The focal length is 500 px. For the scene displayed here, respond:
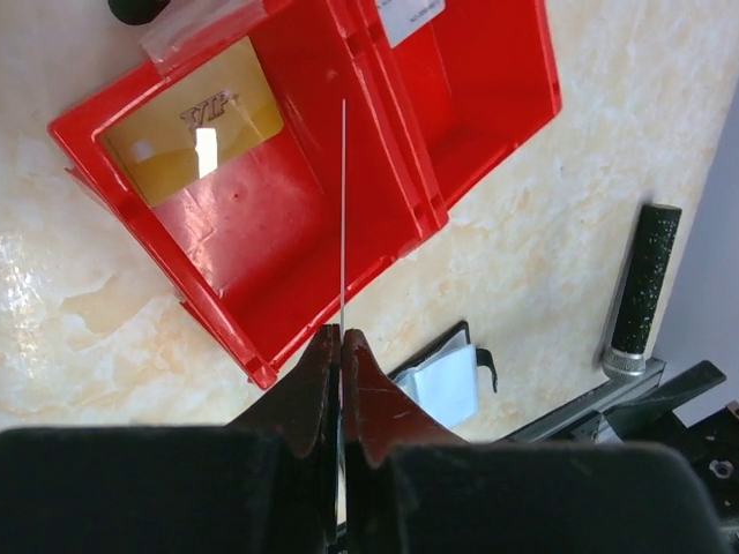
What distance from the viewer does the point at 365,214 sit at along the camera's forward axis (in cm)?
29.0

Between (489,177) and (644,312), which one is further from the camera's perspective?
(644,312)

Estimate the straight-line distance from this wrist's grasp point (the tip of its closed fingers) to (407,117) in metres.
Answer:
0.124

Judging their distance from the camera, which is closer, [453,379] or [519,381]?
[453,379]

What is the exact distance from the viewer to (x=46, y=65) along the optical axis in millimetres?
201

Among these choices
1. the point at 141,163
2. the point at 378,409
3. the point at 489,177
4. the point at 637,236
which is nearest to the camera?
the point at 378,409

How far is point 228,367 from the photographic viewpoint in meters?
0.309

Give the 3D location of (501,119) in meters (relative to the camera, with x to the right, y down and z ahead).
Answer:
(0.087, -0.105, 0.336)

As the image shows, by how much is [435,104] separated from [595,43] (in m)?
0.202

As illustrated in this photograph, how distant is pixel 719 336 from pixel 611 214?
0.383 m

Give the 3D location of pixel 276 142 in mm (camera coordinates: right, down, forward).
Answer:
(-53, -75, 277)

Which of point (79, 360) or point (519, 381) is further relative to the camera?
point (519, 381)

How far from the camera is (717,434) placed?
42.9cm

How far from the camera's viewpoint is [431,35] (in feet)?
1.054

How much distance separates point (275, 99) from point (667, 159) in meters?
0.534

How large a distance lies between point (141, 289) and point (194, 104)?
99 mm

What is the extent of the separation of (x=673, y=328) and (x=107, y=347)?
86.2 cm

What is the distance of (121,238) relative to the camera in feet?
0.797

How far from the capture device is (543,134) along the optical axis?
1.440ft

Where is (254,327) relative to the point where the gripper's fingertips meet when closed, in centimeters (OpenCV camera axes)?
(-5.8, 1.0, 13.7)

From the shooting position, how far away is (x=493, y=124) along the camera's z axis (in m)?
0.342

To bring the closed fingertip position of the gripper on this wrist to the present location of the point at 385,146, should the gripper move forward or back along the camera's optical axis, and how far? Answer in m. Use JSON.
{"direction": "forward", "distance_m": 0.081}

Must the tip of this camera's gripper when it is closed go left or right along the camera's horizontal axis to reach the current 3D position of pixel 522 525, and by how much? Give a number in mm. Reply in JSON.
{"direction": "right", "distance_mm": 18}

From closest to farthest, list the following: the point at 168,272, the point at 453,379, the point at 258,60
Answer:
the point at 168,272 < the point at 258,60 < the point at 453,379

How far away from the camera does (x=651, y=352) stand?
0.873 m

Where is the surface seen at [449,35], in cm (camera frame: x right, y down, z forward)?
(5.0, -15.2, 31.6)

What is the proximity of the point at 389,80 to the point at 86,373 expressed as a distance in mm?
211
